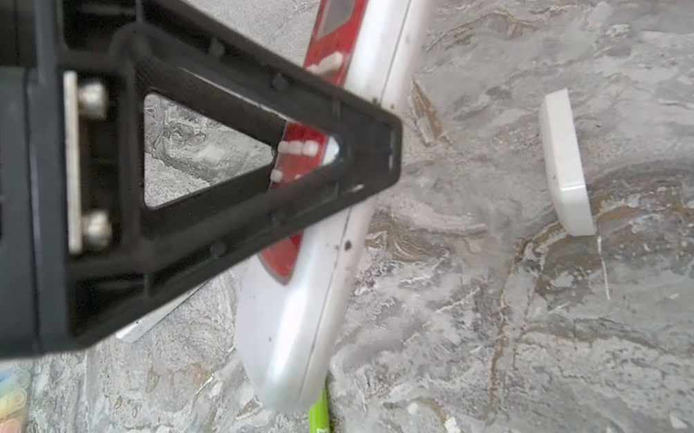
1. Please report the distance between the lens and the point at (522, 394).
The point at (522, 394) sits about 211 mm away.
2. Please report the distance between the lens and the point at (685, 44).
The point at (685, 44) sits about 248 mm away.
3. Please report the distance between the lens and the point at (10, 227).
The point at (10, 227) sits about 69 mm away.
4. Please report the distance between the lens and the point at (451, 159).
The point at (451, 159) sits about 277 mm away.
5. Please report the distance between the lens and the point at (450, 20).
The point at (450, 20) sits about 324 mm away.
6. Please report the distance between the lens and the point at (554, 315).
The point at (554, 315) sits about 220 mm away.
